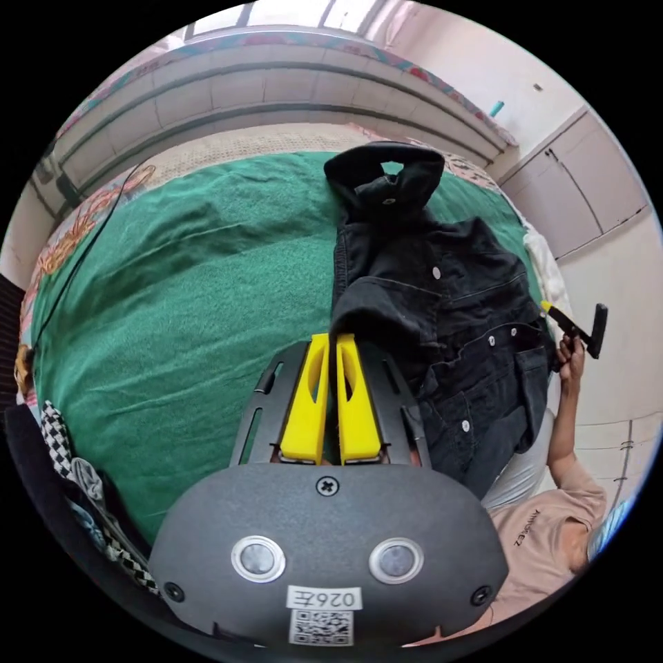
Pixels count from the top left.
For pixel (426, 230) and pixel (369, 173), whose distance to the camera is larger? Pixel (426, 230).
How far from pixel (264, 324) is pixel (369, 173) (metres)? Approximately 0.306 m.
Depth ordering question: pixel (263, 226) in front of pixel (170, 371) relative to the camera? Nope.
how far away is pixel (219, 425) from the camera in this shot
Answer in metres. Approximately 0.198 m.
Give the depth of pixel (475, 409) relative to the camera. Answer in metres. Approximately 0.304 m.
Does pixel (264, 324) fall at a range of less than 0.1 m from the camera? Nope.
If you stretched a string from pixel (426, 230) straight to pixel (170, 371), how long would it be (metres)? Approximately 0.478 m.
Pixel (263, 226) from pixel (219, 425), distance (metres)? Approximately 0.291 m.
